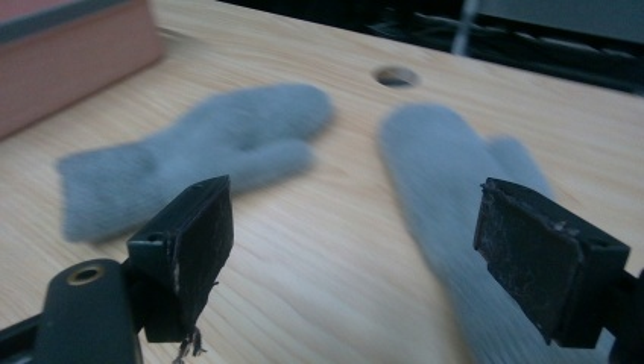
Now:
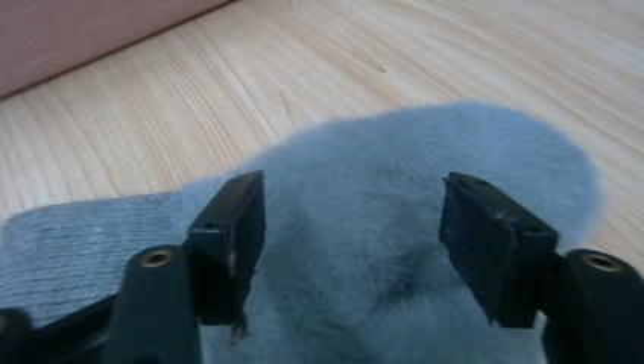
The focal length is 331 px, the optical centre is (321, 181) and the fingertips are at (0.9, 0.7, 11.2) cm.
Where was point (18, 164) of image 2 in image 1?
[29, 165]
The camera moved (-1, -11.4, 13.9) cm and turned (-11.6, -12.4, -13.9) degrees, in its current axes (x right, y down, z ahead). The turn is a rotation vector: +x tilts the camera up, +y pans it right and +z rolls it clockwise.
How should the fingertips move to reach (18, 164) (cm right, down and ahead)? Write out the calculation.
Match in image 1: (29, 165)
Lens distortion: small
Without the rotation = (29, 165) rotated by (11.6, 12.4, 13.9) degrees = (145, 48)
Parallax in x = 145 - 18 = 127 px
Pixels from centre = 145 - 321 = -176 px
Depth = (focal length * move right - pixels from centre * move ahead) / parallax = (331 * (-1) - (-176) * 13.9) / 127 = (-331 - (-2446.4)) / 127 = 2115.4 / 127 = 16.7 cm
Right of the camera = (x - centre x) * depth / focal length = (18 - 321) * 16.7 / 331 = -15.3 cm
Down from the camera = (y - centre y) * depth / focal length = (164 - 181) * 16.7 / 331 = -0.9 cm
Offset = (right, down, depth) - fingertips = (-15.3, -0.9, 16.7) - (0.9, 0.7, 11.2) = (-16.2, -1.6, 5.5) cm
Would the fingertips close on that exact spot? no
